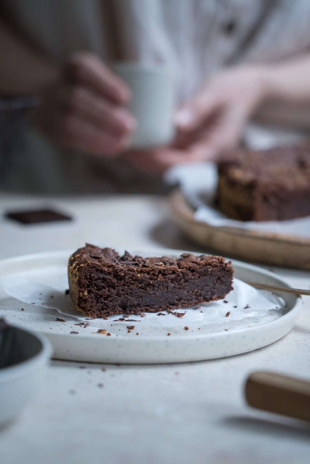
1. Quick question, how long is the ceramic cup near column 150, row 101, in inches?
3.2
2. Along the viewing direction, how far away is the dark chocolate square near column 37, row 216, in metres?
0.646
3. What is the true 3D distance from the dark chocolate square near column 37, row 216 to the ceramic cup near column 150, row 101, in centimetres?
15.6
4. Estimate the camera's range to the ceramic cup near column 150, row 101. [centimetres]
66.9
